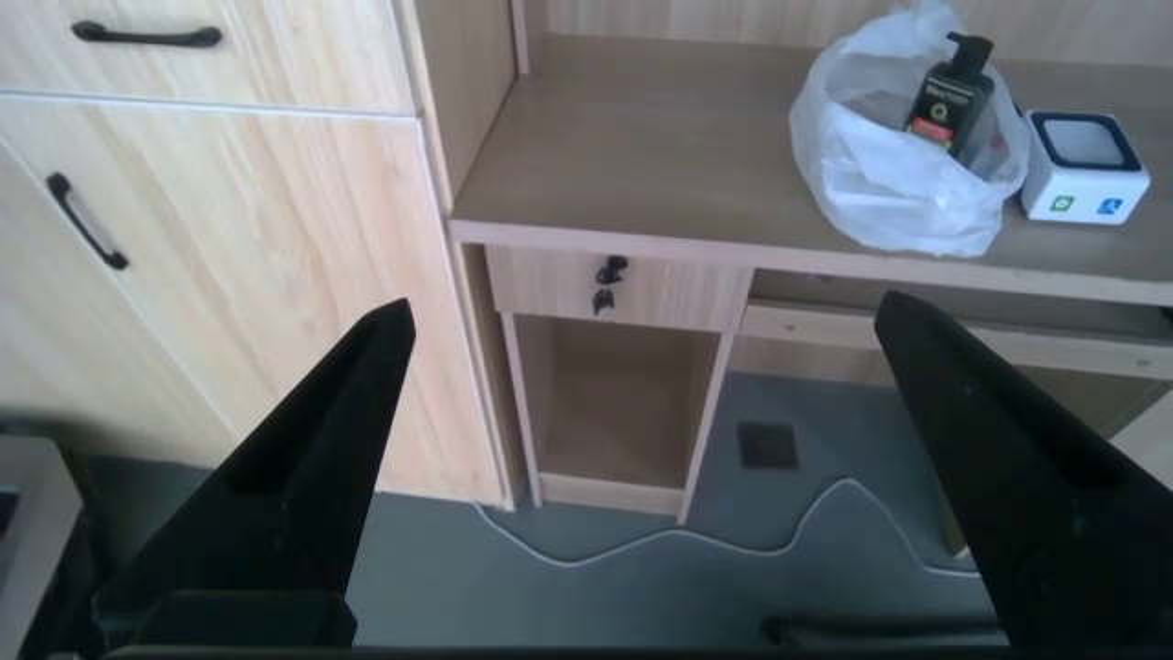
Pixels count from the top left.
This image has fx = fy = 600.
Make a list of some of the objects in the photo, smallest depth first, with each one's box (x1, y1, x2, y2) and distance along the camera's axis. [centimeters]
wooden cabinet: [0, 0, 416, 116], 50.7 cm
white plastic bag: [790, 0, 1028, 257], 54.8 cm
white box: [1021, 110, 1151, 226], 59.8 cm
wooden cabinet: [0, 99, 500, 502], 66.9 cm
wooden cabinet: [0, 147, 235, 464], 87.9 cm
wooden cabinet: [502, 314, 728, 521], 111.8 cm

